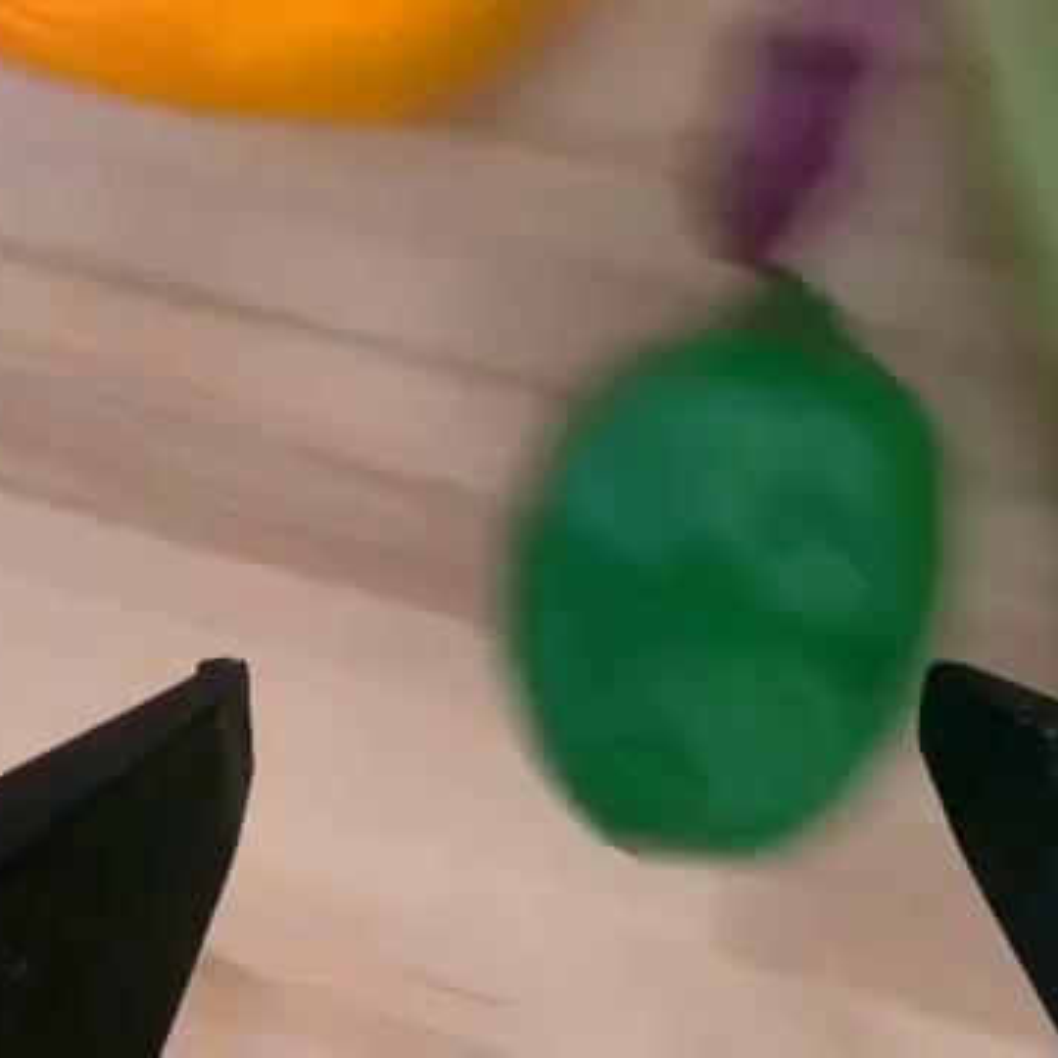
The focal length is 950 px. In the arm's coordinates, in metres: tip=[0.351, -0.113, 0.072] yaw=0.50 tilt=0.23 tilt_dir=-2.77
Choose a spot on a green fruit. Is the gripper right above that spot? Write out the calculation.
Green fruit: pixel (727, 562)
Going straight down, the gripper lands at: (627, 609)
Offset right in the picture ≈ 0.012 m
Offset up in the picture ≈ 0.008 m
Picture right, in the arm's axes = (cos(yaw), sin(yaw)) = (cos(0.50), sin(0.50)) = (0.878, 0.479)
Picture up, in the arm's axes = (-sin(yaw), cos(yaw)) = (-0.479, 0.878)
Move = offset right × picture right + offset up × picture up = 0.012 × (0.878, 0.479) + 0.008 × (-0.479, 0.878) = (0.007, 0.013) m
Goal = tip + move = (0.351, -0.113) + (0.007, 0.013) = (0.358, -0.100) m
Length of the move = √(0.007² + 0.013²) = 0.015 m
Lined up (within 0.02 m)? 0.015 < 0.02, so yes
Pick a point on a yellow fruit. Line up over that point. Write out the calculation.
Yellow fruit: pixel (360, 60)
Going straight down, the gripper lands at: (627, 609)
Offset right in the picture ≈ -0.039 m
Offset up in the picture ≈ 0.072 m
Picture right, in the arm's axes = (cos(yaw), sin(yaw)) = (cos(0.50), sin(0.50)) = (0.878, 0.479)
Picture up, in the arm's axes = (-sin(yaw), cos(yaw)) = (-0.479, 0.878)
Move = offset right × picture right + offset up × picture up = -0.039 × (0.878, 0.479) + 0.072 × (-0.479, 0.878) = (-0.069, 0.045) m
Goal = tip + move = (0.351, -0.113) + (-0.069, 0.045) = (0.282, -0.068) m
Length of the move = √((-0.069)² + 0.045²) = 0.082 m
Lined up already (within 0.02 m)? 0.082 ≥ 0.02, so no
